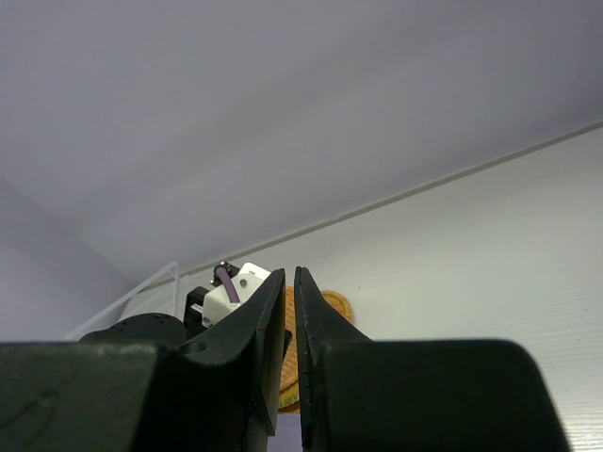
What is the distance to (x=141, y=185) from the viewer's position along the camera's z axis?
797 millimetres

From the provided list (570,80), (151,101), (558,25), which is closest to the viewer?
(558,25)

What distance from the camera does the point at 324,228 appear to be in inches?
29.28

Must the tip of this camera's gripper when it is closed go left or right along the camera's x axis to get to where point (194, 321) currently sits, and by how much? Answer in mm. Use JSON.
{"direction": "left", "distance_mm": 93}

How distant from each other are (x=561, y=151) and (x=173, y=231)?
777 millimetres

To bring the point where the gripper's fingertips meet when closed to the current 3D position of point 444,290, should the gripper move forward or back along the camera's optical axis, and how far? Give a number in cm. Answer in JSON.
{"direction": "forward", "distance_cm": 33.8}

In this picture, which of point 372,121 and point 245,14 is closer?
point 245,14

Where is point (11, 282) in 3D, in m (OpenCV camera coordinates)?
(-0.630, 0.117, 0.796)

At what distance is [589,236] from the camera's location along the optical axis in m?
0.431

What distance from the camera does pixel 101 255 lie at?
98.6 cm

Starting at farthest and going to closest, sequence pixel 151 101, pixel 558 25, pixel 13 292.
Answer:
pixel 13 292, pixel 151 101, pixel 558 25

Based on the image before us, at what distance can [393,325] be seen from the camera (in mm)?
491

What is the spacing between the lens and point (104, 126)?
709mm

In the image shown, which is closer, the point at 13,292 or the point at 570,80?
the point at 570,80

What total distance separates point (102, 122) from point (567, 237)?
2.558 ft

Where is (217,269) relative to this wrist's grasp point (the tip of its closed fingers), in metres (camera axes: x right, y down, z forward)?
(-0.066, 0.015, 0.158)

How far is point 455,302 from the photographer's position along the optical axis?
46.6 centimetres

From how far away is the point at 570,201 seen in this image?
0.479 m

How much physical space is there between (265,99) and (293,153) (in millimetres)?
110

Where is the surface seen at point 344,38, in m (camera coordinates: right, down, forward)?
(0.060, -0.281, 0.544)

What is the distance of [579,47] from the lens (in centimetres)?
50.7

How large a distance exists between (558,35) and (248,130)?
0.486m

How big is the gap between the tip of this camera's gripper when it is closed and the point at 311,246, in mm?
576

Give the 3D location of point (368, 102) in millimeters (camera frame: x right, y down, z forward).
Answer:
(107, -206, 605)

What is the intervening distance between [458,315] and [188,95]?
1.795 feet

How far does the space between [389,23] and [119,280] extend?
0.907m
